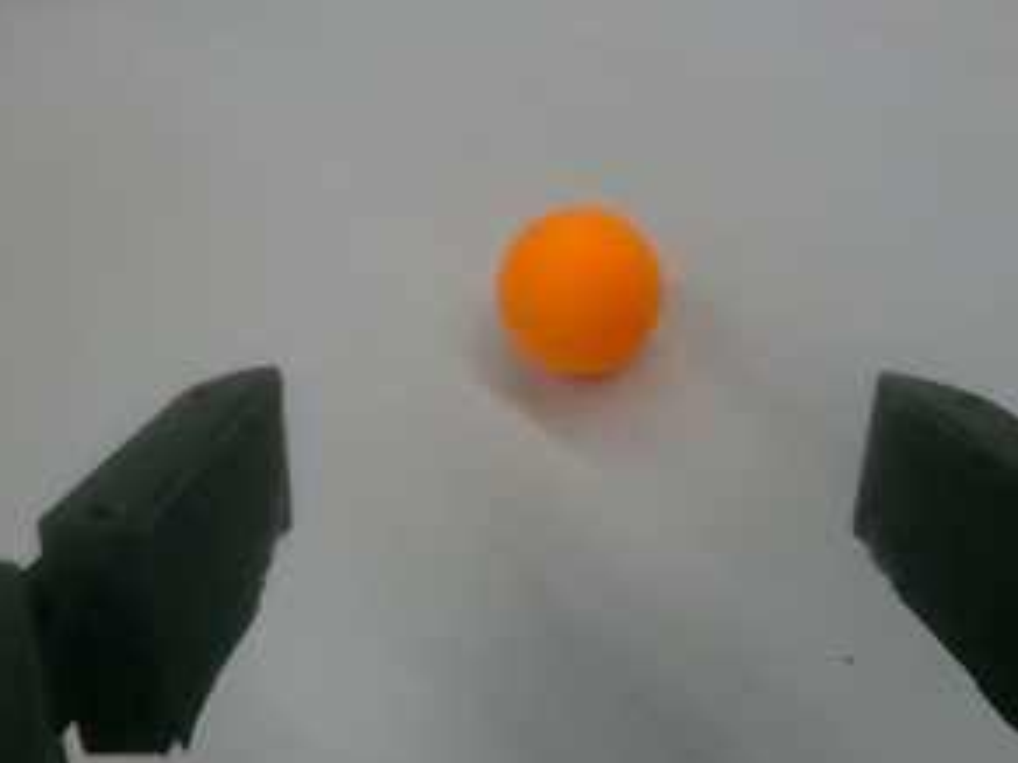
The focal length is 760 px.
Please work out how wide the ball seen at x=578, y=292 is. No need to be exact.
4 cm
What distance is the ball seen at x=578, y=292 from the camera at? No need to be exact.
17 cm
